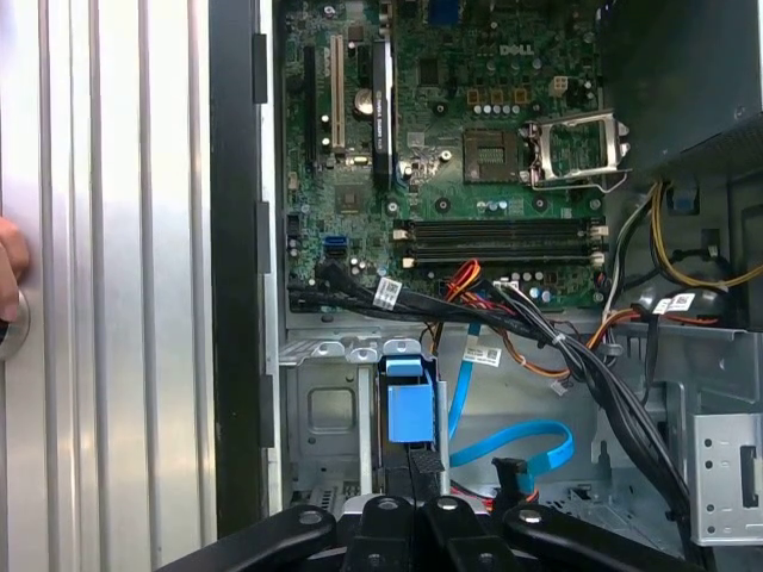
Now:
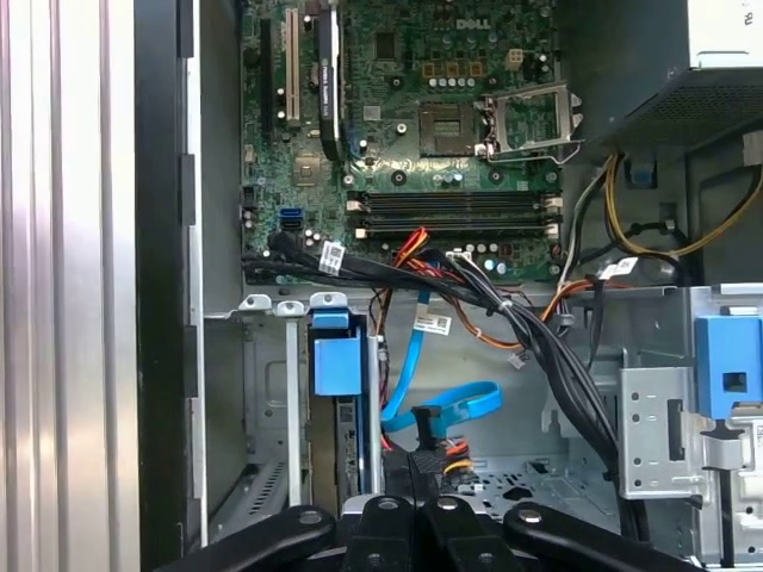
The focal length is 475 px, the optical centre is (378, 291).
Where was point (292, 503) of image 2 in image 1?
hidden
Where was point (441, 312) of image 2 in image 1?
[491, 344]
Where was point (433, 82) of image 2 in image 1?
[478, 109]
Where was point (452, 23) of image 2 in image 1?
[495, 49]
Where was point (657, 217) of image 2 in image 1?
[699, 243]
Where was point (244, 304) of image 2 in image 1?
[317, 351]
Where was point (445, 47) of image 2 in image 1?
[489, 73]
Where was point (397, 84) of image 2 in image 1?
[441, 110]
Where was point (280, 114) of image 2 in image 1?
[325, 141]
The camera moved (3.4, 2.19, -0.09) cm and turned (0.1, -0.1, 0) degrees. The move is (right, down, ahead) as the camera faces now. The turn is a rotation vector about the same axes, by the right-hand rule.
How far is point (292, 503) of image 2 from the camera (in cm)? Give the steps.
In image 1: hidden, so can't triangulate
Estimated depth ~ 21.9 cm
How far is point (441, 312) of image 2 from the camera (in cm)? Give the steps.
In image 1: (491, 344)
Lens distortion: small
With the camera's turn undone = (491, 344) rotated by (-0.1, 0.1, 0) degrees = (492, 345)
Disparity in x = 492 - 441 = 51 px
Pixels from centre = 492 - 378 = 114 px
Depth = (focal length * move right - pixels from centre * move ahead) / disparity = (475 * 3.4 - 114 * (-0.09)) / 51 = (1615 - (-10.26)) / 51 = 1625.26 / 51 = 31.9 cm
